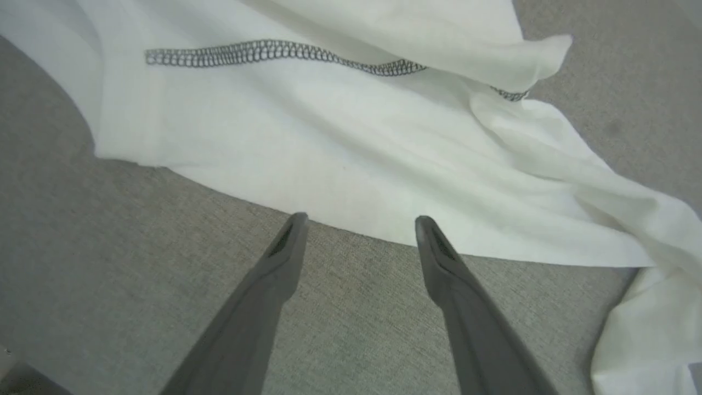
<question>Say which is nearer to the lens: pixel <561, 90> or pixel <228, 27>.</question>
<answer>pixel <228, 27></answer>
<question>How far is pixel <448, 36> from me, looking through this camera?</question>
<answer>10.3 cm</answer>
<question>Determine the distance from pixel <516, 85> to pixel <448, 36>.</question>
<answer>3.7 cm</answer>
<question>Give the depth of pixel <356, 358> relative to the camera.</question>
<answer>11.4 cm</answer>
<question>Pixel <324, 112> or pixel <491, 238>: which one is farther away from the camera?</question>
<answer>pixel <491, 238></answer>
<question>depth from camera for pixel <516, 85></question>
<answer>11.2 cm</answer>
